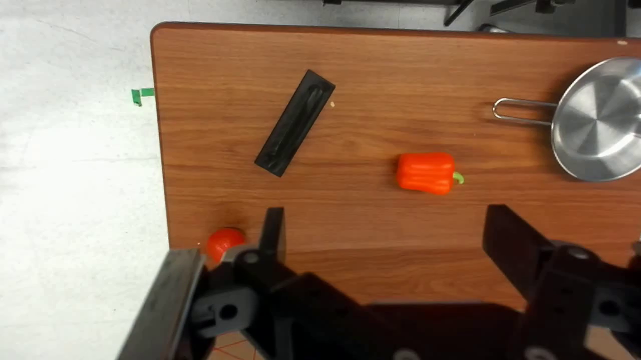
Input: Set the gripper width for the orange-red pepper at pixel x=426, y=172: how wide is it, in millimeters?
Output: 44 mm
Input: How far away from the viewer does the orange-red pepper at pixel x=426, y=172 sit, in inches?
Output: 15.4 in
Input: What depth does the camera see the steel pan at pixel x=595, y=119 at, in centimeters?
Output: 41.4 cm
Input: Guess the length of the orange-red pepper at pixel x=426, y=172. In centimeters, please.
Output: 6.3 cm
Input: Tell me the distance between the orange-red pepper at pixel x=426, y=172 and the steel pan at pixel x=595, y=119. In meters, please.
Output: 0.207 m
